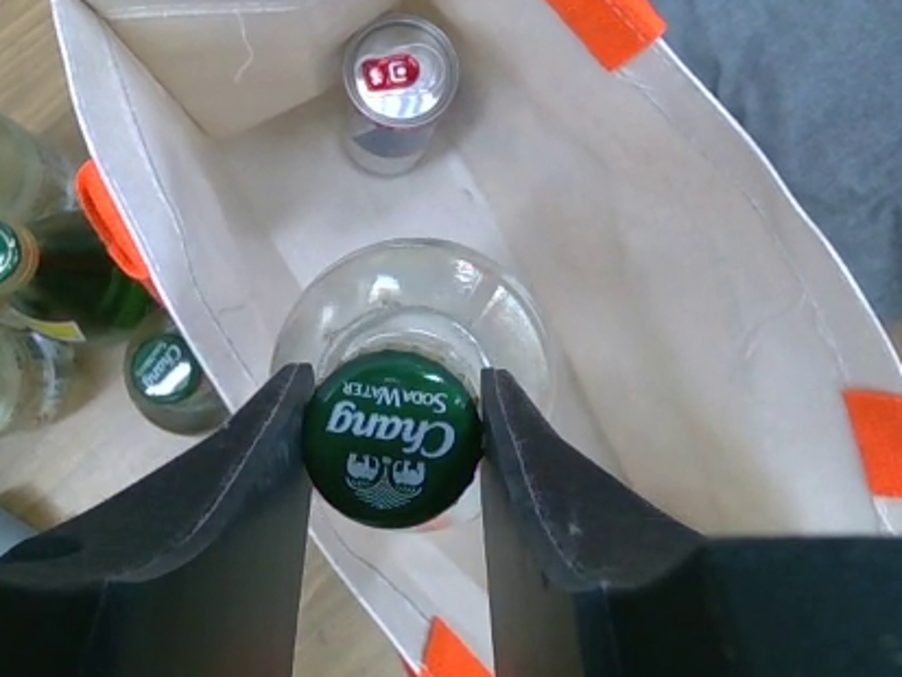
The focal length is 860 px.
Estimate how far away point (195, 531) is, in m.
0.07
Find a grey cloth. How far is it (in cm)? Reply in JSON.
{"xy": [852, 22], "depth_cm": 51.1}
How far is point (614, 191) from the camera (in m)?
0.39
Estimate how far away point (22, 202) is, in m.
0.40
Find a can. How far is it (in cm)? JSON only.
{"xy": [400, 57], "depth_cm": 38.3}
